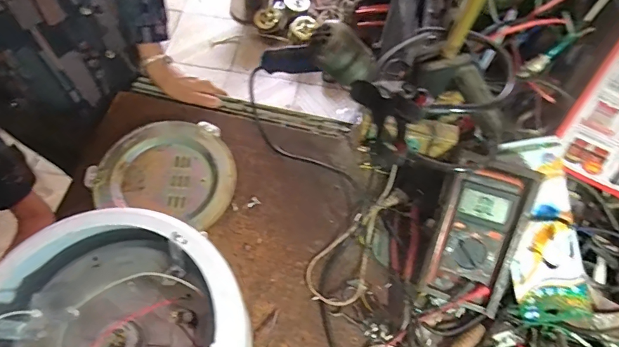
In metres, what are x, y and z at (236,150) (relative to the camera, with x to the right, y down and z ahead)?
(-0.118, -0.037, 0.688)

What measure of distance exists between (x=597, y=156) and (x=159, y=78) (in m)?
0.661

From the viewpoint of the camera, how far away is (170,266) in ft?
1.540

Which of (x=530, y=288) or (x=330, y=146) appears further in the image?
(x=330, y=146)

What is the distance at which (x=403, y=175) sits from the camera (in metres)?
0.702

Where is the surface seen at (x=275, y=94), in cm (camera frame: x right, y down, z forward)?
(-13.2, -30.9, 165.2)

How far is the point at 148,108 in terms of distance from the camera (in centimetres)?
70.0

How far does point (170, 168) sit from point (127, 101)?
5.61 inches

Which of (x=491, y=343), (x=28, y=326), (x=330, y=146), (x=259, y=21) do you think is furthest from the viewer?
(x=259, y=21)

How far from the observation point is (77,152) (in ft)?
2.540

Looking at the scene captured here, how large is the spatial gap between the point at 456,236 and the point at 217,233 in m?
0.341

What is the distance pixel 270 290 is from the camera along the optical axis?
1.990ft

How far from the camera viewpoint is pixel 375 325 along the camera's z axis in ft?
1.901

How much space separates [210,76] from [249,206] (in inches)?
38.43

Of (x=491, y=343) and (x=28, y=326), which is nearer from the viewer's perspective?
(x=28, y=326)

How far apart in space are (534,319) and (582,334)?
67 millimetres

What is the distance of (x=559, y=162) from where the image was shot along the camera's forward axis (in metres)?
0.578

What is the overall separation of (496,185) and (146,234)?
45.3cm

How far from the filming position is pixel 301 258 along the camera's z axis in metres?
0.629

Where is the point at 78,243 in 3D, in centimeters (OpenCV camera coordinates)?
(-26.7, 8.1, 49.2)

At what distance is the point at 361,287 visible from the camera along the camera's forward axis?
23.79 inches

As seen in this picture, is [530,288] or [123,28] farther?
[123,28]

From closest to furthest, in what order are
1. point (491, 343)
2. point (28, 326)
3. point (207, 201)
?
point (28, 326) < point (491, 343) < point (207, 201)
